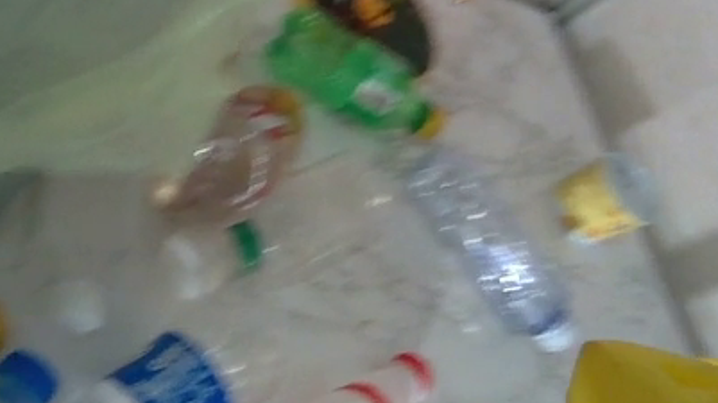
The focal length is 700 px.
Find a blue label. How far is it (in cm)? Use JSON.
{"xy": [170, 380], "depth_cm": 33.6}
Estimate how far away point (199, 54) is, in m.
0.156
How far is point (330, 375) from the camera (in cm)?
45.5
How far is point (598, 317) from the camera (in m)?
0.641
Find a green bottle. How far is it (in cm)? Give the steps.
Pixel: (346, 72)
Endpoints: (339, 112), (377, 45)
Apparent span = √((377 − 339)² + (112 − 45)²) = 77 px
True span ≈ 5.9 cm
Distance from the camera = focal length × true span / apparent span = 700 × 5.9 / 77 = 53.6 cm
